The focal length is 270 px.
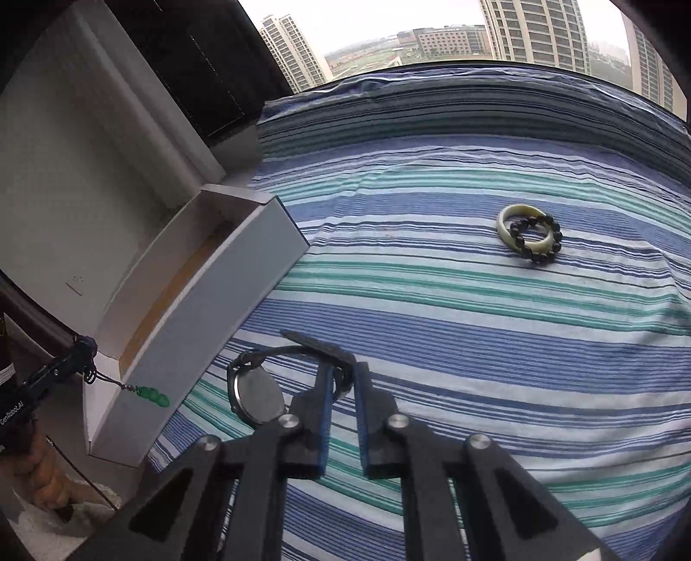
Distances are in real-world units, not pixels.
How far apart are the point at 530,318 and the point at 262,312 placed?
1.068 feet

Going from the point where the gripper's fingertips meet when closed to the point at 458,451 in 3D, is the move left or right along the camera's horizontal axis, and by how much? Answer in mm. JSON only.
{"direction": "right", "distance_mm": 34}

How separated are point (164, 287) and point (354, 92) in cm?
62.0

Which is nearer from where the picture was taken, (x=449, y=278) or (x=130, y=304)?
(x=449, y=278)

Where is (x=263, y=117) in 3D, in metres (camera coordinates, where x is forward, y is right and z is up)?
(0.605, -0.220, 0.513)

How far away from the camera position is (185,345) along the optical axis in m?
0.30

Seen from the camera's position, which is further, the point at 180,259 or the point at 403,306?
the point at 180,259

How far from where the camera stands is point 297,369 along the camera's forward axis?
284mm

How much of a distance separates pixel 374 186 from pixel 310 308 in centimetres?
23.9

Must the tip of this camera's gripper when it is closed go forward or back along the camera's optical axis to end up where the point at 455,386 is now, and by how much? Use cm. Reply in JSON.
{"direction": "forward", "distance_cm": 8.3}

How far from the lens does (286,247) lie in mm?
356

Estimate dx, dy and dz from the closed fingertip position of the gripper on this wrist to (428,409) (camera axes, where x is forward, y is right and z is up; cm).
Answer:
(8.1, 7.6, -6.2)

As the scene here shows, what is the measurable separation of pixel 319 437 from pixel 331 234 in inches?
13.39

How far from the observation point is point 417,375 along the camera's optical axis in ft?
0.76

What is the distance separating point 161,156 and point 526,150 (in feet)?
3.25

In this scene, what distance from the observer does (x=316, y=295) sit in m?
0.33

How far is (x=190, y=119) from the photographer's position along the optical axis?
0.77 meters

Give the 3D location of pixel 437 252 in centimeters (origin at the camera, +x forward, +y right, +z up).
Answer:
(29.7, 11.4, 5.4)

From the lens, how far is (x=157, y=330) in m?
0.26

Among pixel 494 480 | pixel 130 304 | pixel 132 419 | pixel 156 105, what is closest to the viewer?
pixel 494 480

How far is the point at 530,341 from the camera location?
0.20m

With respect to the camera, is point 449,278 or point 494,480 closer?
point 494,480

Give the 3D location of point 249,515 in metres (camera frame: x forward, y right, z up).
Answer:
(0.039, -0.019, -0.046)

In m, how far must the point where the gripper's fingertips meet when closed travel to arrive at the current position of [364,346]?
0.14

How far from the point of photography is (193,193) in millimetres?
771

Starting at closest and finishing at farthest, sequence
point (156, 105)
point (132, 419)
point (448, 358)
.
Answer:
point (448, 358), point (132, 419), point (156, 105)

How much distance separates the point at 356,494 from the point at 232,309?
268mm
